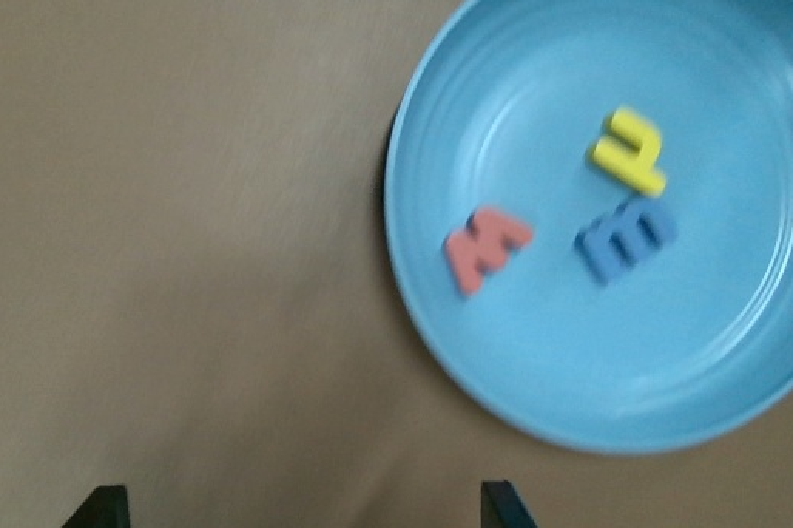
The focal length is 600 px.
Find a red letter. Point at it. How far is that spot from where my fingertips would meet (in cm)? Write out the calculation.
Where the fingertips would meet: pixel (306, 491), depth ≈ 16.4 cm
Red letter: pixel (486, 247), depth ≈ 23.8 cm
Forward = object depth - fingertip depth = 23.8 - 16.4 = 7.4 cm
Right of the fingertips ≈ 6.7 cm
Down from the fingertips ≈ -7.0 cm
Total distance = √(forward² + right² + down²) = √(7.4² + 6.7² + (-7.0)²) = 12.2 cm
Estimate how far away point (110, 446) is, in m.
0.24
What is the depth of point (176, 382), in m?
0.24
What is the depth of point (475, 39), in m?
0.23
